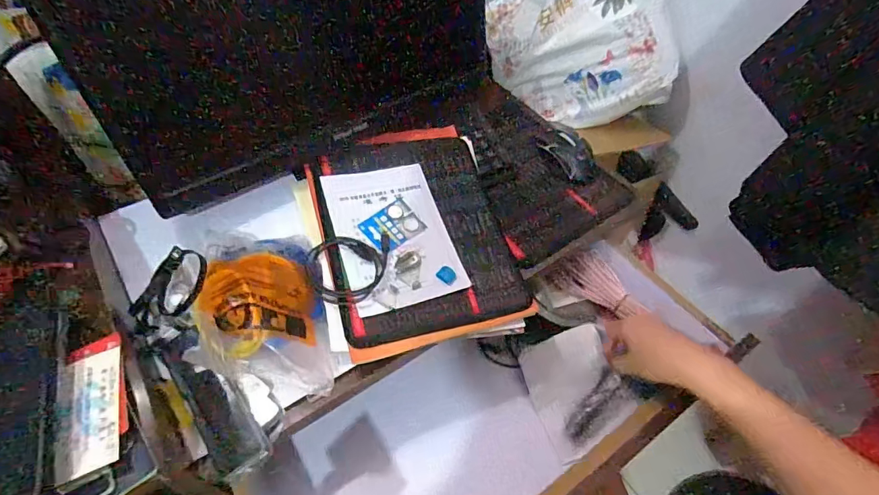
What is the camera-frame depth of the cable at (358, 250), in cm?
48.3
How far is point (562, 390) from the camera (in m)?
0.560
